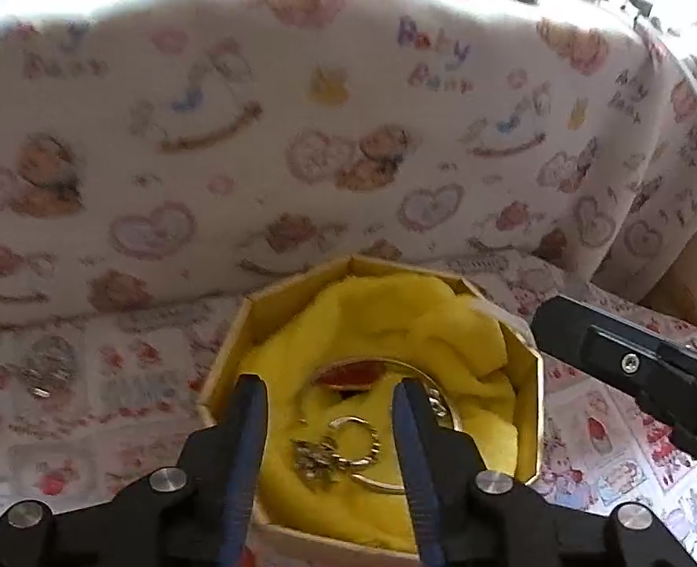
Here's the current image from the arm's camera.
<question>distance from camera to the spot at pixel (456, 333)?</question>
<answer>around 18.2 cm</answer>
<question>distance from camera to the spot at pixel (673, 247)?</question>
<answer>around 30.9 cm</answer>
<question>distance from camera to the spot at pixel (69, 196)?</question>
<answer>around 15.6 cm</answer>
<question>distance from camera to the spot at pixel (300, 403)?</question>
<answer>around 18.5 cm</answer>
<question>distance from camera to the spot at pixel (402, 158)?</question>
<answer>around 20.2 cm</answer>
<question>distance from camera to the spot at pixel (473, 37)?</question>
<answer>around 15.8 cm</answer>
